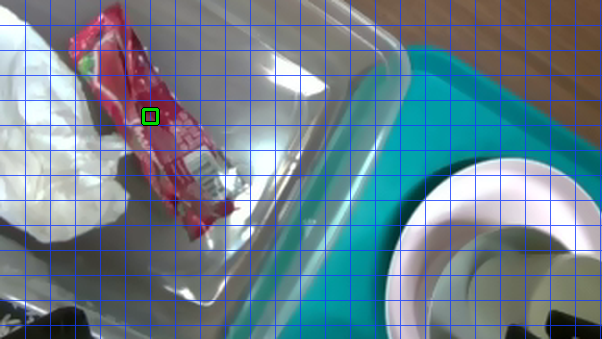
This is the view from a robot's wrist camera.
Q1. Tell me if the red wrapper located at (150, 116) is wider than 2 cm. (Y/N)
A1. Y.

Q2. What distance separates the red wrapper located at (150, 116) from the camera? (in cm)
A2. 33.0 cm.

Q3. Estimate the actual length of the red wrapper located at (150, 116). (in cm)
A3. 12.9 cm.

